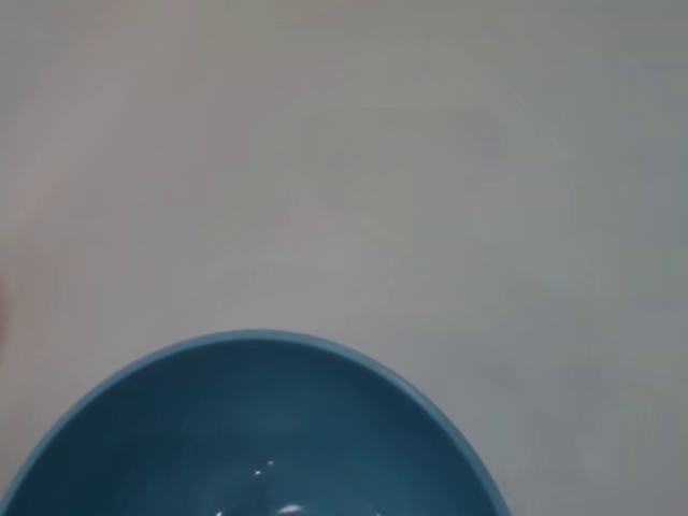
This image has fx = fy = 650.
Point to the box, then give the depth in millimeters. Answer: This photo doesn't show any box.
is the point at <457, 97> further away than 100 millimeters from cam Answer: Yes.
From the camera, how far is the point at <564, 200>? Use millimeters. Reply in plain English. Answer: The estimated depth of the point at <564, 200> from the camera is 293 millimeters.
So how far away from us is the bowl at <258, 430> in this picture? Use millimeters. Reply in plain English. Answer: In camera coordinates, the bowl at <258, 430> has a depth of 237 millimeters.
